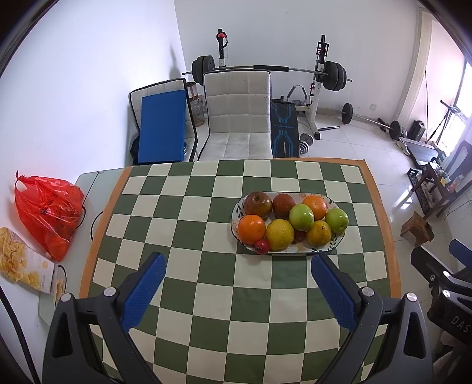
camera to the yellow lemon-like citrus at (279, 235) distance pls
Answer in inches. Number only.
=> 13.5
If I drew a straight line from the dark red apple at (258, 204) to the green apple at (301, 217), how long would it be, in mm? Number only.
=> 95
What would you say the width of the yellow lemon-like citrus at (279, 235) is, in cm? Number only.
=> 5.7
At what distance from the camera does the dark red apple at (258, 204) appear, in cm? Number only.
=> 38.1
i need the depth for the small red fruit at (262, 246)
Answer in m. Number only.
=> 0.340
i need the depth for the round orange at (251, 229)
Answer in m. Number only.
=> 0.354
